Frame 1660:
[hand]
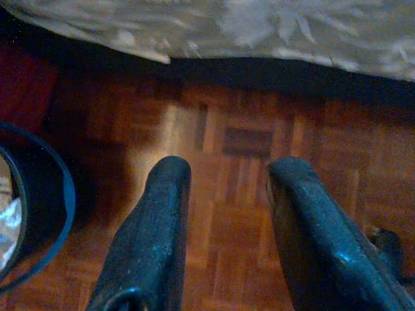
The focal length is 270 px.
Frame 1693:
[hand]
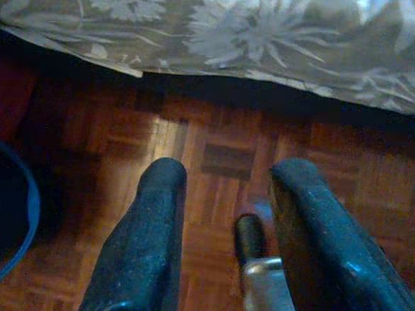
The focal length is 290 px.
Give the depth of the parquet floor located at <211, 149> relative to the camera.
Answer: From the viewpoint of this photo, the parquet floor located at <211, 149> is 70.6 cm away.
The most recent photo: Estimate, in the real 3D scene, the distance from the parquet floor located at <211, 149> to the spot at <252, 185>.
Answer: The parquet floor located at <211, 149> and the spot at <252, 185> are 13.4 cm apart.
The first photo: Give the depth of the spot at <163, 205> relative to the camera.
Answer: Relative to the camera, the spot at <163, 205> sits at a depth of 6.7 cm.
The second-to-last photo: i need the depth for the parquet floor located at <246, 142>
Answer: The camera is separated from the parquet floor located at <246, 142> by 69.0 cm.
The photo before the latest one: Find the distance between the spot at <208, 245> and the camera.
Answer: The spot at <208, 245> sits 69.2 cm from the camera.
